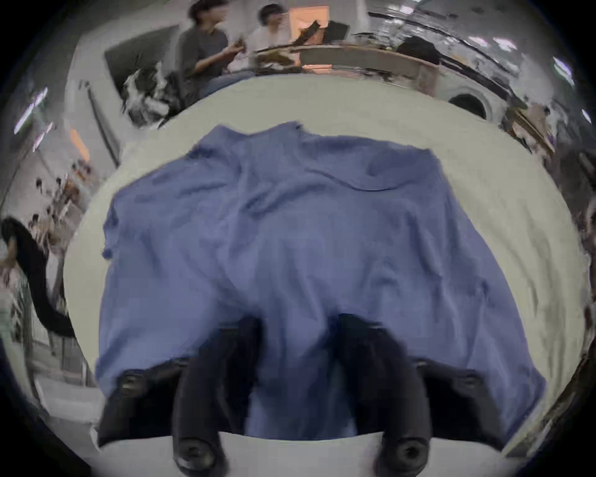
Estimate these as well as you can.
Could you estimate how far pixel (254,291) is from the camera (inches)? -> The depth is 5.6 in.
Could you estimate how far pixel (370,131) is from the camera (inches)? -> The depth is 7.8 in.
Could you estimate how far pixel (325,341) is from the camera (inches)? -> The depth is 4.7 in.
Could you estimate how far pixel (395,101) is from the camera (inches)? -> The depth is 11.7 in.
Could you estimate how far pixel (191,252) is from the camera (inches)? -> The depth is 6.4 in.
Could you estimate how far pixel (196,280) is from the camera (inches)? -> The depth is 5.9 in.
